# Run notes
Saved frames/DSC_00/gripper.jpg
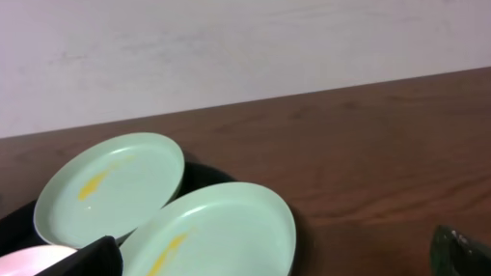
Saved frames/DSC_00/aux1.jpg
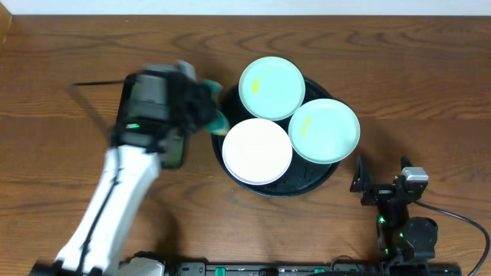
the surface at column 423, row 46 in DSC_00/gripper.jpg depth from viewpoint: 520 millimetres.
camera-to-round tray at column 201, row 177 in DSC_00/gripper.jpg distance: 418 millimetres.
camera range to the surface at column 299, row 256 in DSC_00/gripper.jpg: 289 millimetres.
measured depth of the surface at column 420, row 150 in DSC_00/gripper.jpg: 379 millimetres.
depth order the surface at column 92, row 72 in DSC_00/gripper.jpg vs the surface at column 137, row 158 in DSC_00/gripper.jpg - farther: The surface at column 92, row 72 in DSC_00/gripper.jpg.
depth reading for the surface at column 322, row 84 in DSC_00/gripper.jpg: 576 millimetres.
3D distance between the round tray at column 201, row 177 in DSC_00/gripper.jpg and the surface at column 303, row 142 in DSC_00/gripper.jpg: 154 millimetres.
